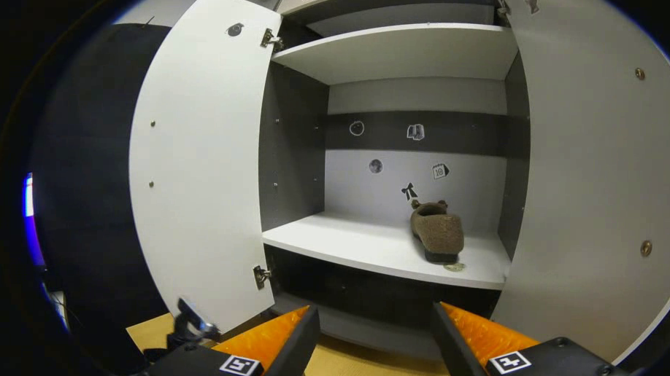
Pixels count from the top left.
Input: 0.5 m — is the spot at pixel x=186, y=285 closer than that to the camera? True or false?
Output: true
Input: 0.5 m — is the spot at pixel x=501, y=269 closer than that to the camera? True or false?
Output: true
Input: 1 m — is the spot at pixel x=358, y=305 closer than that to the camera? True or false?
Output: true
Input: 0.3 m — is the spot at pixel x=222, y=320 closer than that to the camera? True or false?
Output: false
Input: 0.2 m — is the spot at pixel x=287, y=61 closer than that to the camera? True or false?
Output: false
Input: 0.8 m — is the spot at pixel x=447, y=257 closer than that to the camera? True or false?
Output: true
